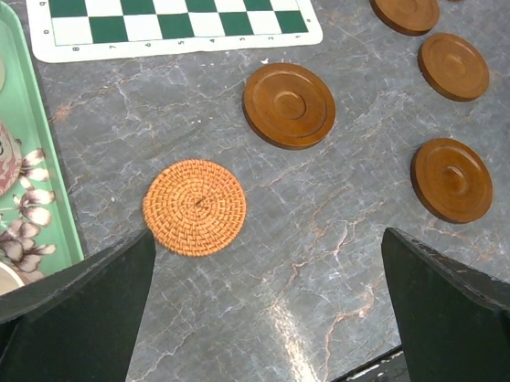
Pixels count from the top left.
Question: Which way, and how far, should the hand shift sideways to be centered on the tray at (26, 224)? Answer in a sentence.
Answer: My estimate is 21.2 cm to the left.

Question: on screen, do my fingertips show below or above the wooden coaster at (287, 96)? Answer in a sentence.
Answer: In the shot, the fingertips are below the wooden coaster at (287, 96).

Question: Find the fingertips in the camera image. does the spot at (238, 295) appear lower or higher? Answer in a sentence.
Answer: In the camera image, the spot at (238, 295) appears lower than the fingertips.

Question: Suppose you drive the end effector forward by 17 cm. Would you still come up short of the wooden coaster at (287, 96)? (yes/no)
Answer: yes

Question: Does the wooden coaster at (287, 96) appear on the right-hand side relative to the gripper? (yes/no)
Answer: yes

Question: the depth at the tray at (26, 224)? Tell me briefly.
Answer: Roughly 34.1 cm.

